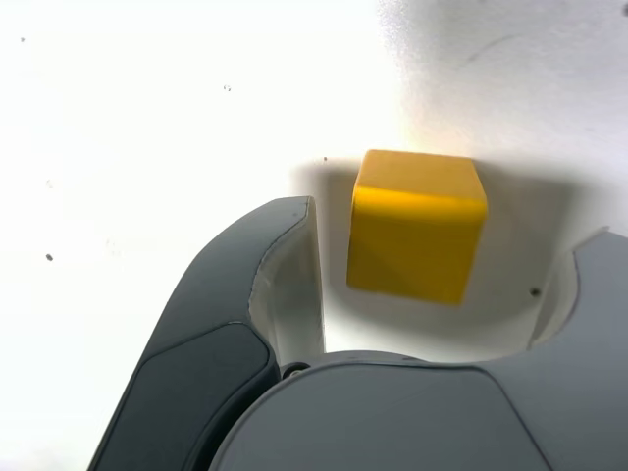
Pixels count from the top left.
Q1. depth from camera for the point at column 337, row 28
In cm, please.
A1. Maybe 13.4 cm.

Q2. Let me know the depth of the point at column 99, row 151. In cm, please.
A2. About 18.3 cm from the camera.

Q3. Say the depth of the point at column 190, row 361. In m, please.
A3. It's 0.068 m away.

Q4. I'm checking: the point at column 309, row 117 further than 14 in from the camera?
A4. no

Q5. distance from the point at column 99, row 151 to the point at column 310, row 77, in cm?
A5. About 11.0 cm, straight-line.

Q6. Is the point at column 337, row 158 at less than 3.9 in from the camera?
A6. no

